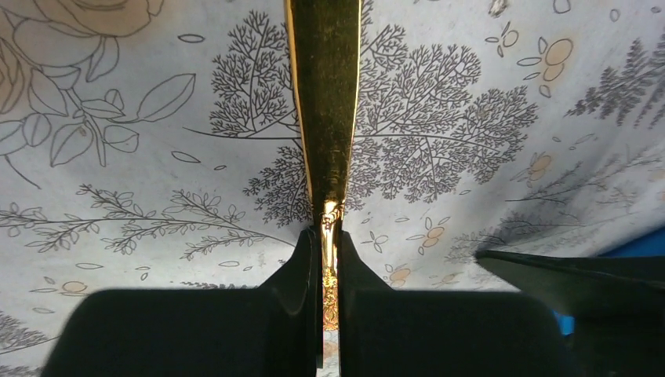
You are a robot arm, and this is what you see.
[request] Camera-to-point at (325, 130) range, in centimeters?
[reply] 11
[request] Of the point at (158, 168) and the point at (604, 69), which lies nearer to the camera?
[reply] point at (158, 168)
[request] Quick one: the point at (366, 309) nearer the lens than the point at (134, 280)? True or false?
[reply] true
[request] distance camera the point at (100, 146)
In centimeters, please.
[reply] 10
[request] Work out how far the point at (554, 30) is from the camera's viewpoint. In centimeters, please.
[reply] 11
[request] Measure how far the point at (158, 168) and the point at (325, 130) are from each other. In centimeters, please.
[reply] 5
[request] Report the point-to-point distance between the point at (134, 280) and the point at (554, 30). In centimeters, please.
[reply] 18
